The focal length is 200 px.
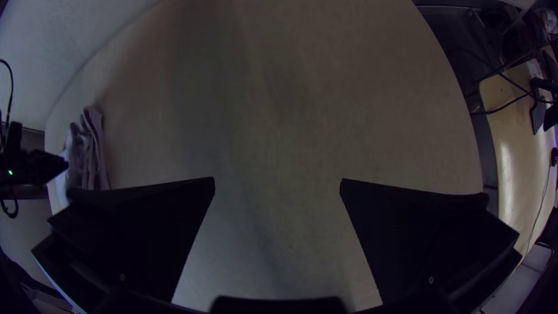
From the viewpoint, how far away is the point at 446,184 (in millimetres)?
180

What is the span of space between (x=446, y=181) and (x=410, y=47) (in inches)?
7.16

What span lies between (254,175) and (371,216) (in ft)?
0.528

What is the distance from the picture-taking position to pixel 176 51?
26.4 centimetres

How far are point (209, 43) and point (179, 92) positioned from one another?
0.081 meters

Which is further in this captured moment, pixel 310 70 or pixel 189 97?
pixel 189 97

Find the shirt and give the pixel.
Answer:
(89,151)

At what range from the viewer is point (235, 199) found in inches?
8.66

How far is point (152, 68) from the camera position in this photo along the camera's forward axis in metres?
0.268

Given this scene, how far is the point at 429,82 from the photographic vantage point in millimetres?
199

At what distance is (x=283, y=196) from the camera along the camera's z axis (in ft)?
0.696

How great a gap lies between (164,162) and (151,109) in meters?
0.085

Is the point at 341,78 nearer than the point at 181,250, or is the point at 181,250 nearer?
the point at 181,250

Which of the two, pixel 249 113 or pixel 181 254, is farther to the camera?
pixel 249 113

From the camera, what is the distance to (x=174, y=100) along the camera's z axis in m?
0.251

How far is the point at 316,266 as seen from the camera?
7.66 inches

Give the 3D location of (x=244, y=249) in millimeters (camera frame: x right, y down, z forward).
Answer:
(-40, 141, 209)

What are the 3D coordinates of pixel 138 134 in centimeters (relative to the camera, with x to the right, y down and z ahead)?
(-21.6, 0.2, 25.6)
